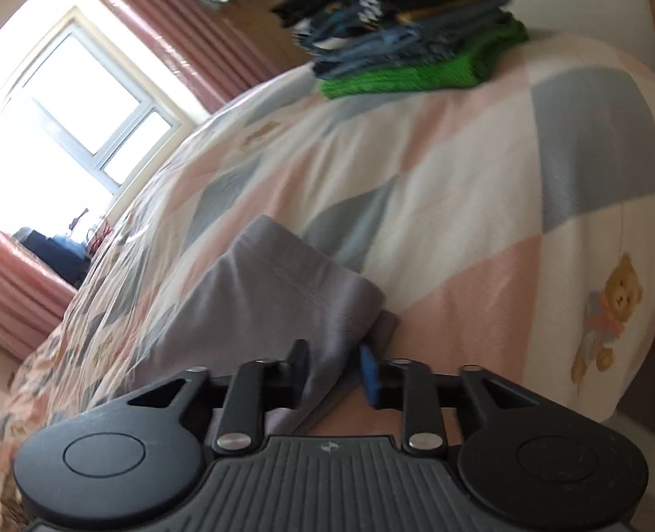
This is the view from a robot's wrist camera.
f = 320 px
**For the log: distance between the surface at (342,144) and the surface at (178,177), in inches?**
16.4 inches.

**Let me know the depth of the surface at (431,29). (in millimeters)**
242 millimeters.

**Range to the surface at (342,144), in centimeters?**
31.7 centimeters.

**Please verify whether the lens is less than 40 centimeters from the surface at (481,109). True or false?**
True.

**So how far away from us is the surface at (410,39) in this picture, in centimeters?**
26.0 centimeters.

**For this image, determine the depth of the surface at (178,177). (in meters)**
0.584 meters.

